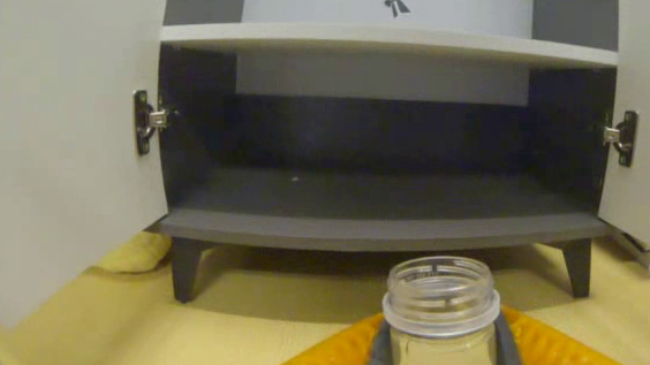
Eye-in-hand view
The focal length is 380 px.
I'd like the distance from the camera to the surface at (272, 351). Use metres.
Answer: Roughly 0.365 metres from the viewpoint.
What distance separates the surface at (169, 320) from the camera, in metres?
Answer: Its depth is about 0.403 metres.
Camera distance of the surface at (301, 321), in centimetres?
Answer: 41.3 centimetres or so.
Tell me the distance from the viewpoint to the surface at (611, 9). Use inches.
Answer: That's 11.0 inches.
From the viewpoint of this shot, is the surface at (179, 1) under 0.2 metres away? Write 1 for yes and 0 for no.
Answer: 0
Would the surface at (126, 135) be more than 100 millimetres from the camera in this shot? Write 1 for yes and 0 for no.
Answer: 1
